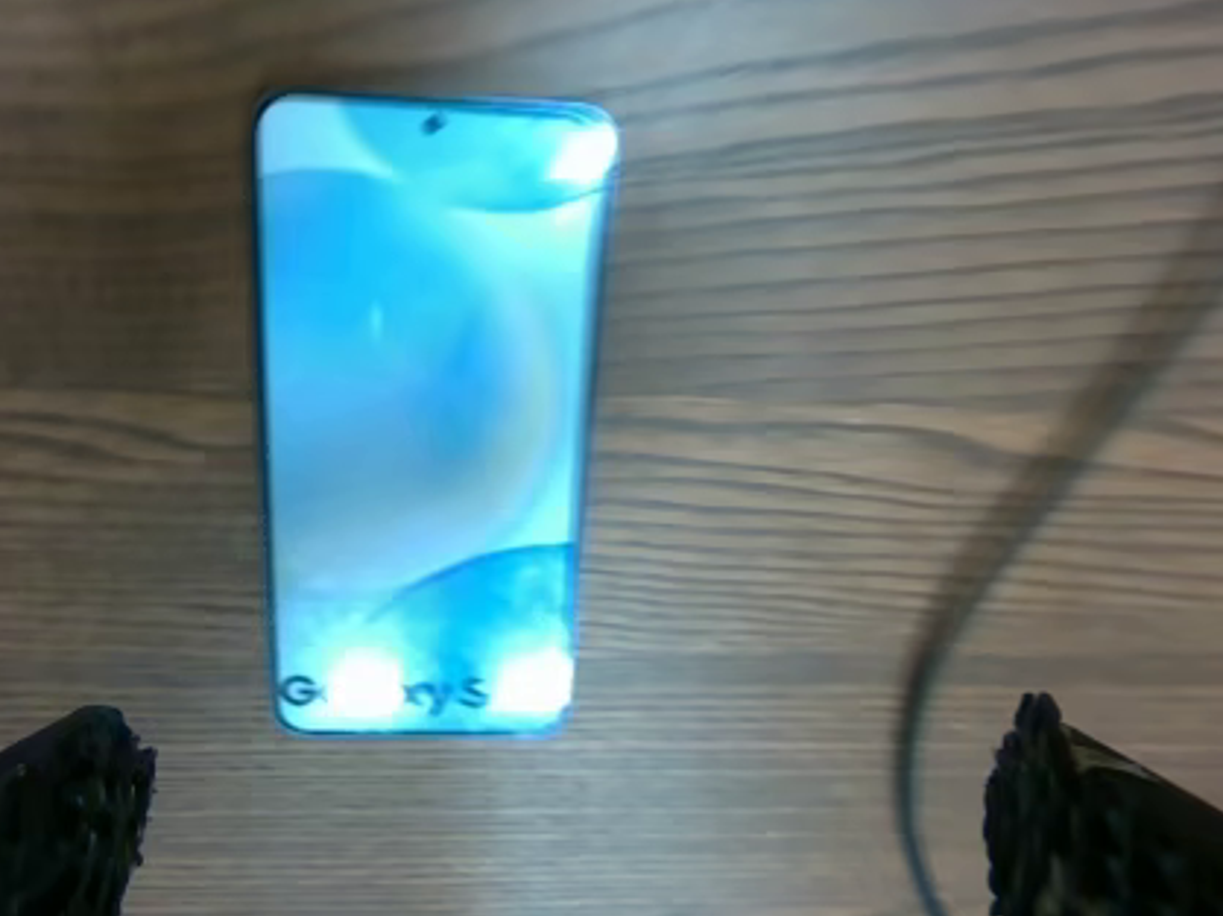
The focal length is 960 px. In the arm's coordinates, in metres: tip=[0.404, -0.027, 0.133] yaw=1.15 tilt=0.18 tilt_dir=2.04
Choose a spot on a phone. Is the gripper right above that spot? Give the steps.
Phone: pixel (434, 209)
Going straight down, the gripper lands at: (514, 396)
Offset right in the picture ≈ -0.016 m
Offset up in the picture ≈ 0.042 m
Picture right, in the arm's axes = (cos(yaw), sin(yaw)) = (cos(1.15), sin(1.15)) = (0.408, 0.913)
Picture up, in the arm's axes = (-sin(yaw), cos(yaw)) = (-0.913, 0.408)
Move = offset right · picture right + offset up · picture up = -0.016 · (0.408, 0.913) + 0.042 · (-0.913, 0.408) = (-0.045, 0.003) m
Goal = tip + move = (0.404, -0.027) + (-0.045, 0.003) = (0.359, -0.024) m
Length of the move = √((-0.045)² + 0.003²) = 0.045 m
Lined up (within 0.02 m)? 0.045 ≥ 0.02, so no
